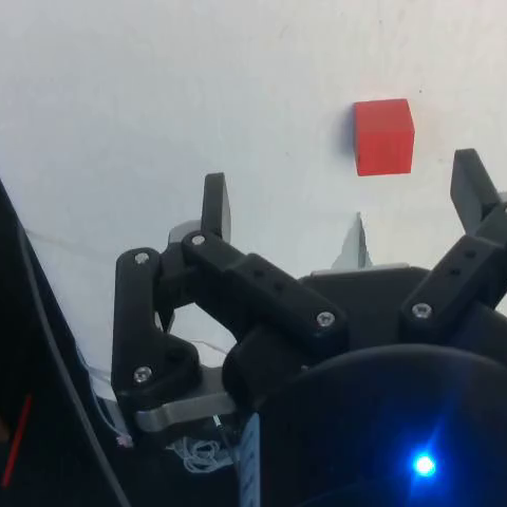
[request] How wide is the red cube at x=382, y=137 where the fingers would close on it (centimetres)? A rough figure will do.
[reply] The real-world width of the red cube at x=382, y=137 is close to 5cm.
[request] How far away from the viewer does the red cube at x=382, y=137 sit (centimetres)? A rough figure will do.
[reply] The range from the camera to the red cube at x=382, y=137 is 56cm.
